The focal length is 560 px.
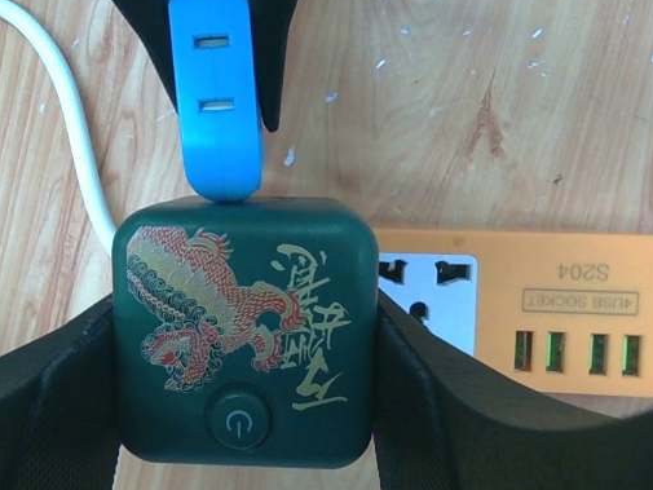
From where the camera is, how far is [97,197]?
7.92 inches

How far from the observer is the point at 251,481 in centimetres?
21.2

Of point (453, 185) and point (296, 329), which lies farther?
point (453, 185)

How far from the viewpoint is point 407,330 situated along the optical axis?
0.371 ft

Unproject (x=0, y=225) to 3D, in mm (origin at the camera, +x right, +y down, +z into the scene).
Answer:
(-128, -8, 206)

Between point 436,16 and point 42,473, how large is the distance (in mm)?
184

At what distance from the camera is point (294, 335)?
112mm

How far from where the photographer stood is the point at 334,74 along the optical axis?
20.1 centimetres

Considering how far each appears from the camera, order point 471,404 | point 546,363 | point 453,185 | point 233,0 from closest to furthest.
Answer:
point 471,404
point 233,0
point 546,363
point 453,185

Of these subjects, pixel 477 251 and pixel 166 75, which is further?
pixel 477 251

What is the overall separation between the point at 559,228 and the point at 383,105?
0.075 meters

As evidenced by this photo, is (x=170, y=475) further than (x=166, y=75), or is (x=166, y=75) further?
(x=170, y=475)

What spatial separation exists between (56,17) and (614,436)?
0.732ft

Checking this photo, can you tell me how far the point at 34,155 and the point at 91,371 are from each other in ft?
0.439

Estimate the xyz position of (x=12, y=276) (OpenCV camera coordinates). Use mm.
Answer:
(-124, 12, 207)

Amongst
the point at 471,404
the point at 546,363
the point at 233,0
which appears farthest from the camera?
the point at 546,363

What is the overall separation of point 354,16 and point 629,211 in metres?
0.118

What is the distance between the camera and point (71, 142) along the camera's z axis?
200 mm

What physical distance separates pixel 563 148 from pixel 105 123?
16.6 cm

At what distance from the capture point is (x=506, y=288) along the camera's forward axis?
0.176 metres

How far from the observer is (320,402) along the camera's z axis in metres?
0.113

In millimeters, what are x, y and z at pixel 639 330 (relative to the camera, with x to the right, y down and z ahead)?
(93, 25, 176)

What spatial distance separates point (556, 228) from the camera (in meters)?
0.203
